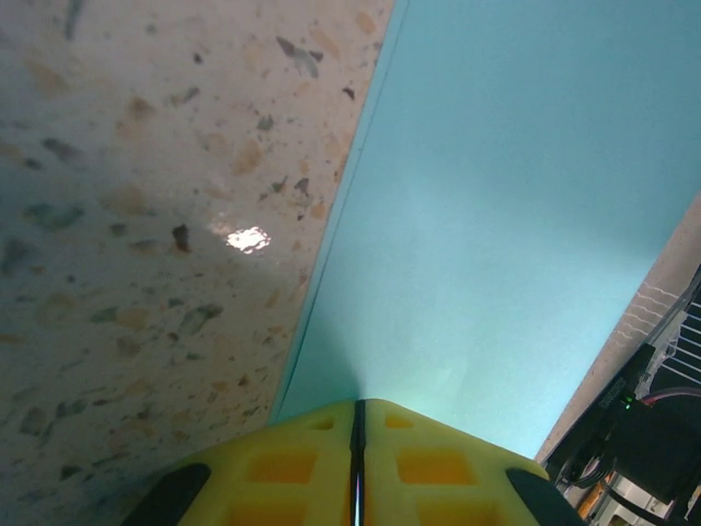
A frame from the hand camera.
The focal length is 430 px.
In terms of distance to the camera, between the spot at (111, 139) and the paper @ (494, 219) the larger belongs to the paper @ (494, 219).
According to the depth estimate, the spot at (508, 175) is 9.6 centimetres from the camera.
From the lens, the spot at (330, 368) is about 8.1 centimetres away.
